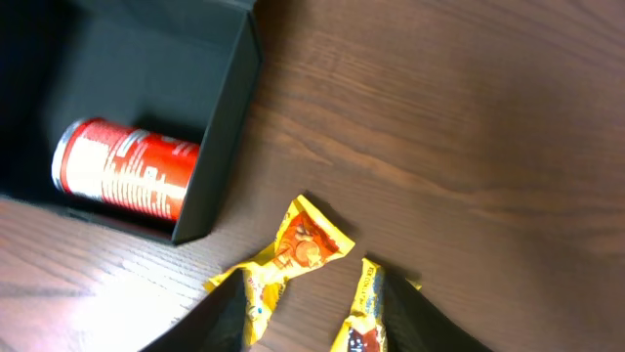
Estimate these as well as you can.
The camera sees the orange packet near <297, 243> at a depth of 0.259 m.
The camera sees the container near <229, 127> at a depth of 0.268 m.
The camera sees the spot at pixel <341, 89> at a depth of 0.316 m.
